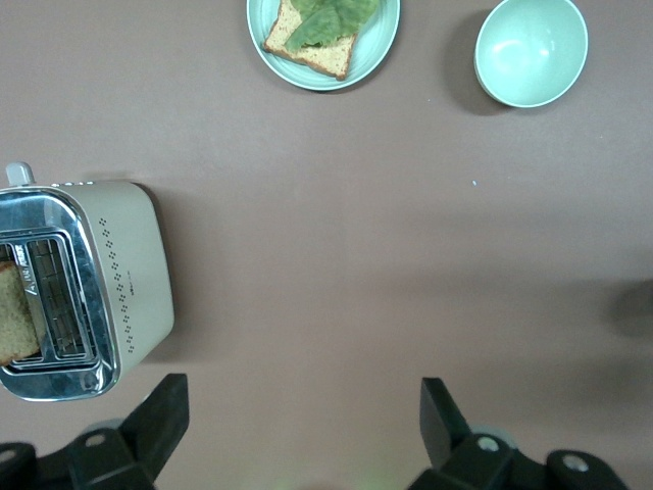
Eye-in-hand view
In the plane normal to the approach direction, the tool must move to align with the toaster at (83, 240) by 25.6 cm to the left and 4.9 cm up.
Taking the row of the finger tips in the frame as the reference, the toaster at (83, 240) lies above it.
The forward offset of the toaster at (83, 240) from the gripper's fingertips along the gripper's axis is 26.4 cm.
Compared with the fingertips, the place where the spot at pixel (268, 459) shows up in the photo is lower.
